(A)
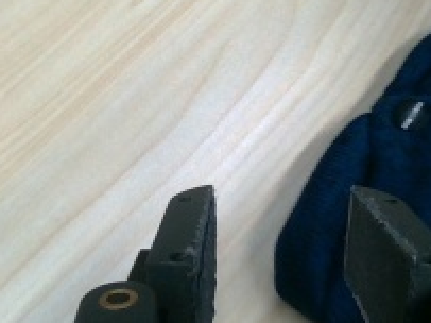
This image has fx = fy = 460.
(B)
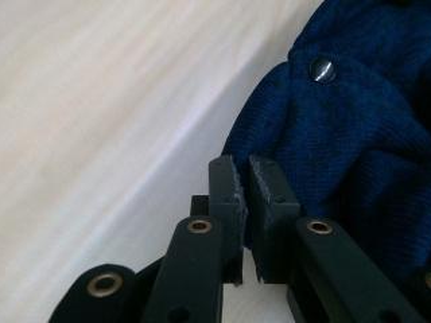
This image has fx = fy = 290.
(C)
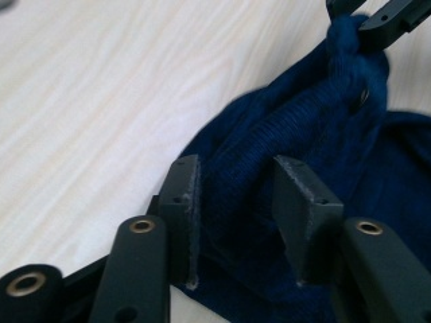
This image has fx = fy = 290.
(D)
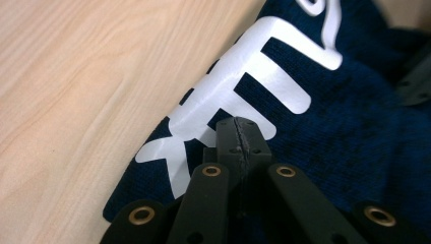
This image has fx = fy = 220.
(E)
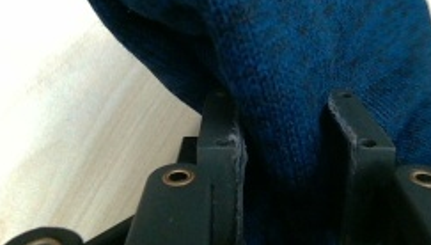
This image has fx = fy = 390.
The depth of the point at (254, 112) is 8.5 centimeters.
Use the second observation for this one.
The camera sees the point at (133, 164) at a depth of 19.8 centimeters.
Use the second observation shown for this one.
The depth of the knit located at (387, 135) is 11.4 centimeters.
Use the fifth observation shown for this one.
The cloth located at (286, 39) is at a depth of 8.4 centimeters.
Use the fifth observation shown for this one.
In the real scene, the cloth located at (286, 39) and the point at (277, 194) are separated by 3.7 centimeters, point to point.
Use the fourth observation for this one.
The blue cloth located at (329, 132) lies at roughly 12.4 centimeters from the camera.
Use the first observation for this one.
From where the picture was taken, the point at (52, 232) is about 17.8 centimeters away.
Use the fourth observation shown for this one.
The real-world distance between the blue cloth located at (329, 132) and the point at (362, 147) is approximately 1.8 centimeters.
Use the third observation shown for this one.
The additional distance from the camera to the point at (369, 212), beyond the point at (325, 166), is 6.9 centimeters.
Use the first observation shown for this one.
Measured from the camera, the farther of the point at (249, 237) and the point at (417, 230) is the point at (249, 237).
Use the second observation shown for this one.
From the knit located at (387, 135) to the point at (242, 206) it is 7.3 centimeters.
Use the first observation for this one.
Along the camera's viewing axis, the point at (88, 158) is 19.1 centimeters out.
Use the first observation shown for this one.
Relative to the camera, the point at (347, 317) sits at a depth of 15.0 centimeters.
